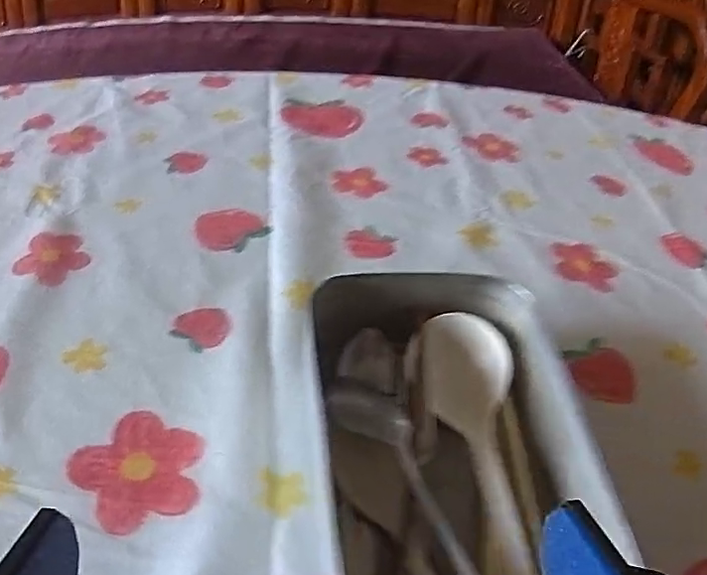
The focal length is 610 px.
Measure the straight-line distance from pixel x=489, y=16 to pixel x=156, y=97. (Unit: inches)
Roughly 35.1 inches in a straight line.

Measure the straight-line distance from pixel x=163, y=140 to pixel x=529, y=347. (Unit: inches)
Roughly 14.2 inches in a straight line.

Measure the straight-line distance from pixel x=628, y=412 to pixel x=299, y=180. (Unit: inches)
Roughly 11.6 inches in a straight line.

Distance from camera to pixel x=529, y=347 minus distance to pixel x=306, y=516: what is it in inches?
Looks like 1.9 inches.

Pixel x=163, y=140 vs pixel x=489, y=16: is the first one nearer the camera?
yes

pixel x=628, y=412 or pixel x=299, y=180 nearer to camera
It looks like pixel x=628, y=412 is nearer.

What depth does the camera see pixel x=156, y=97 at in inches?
Pixel x=156, y=97 sits about 22.5 inches away.

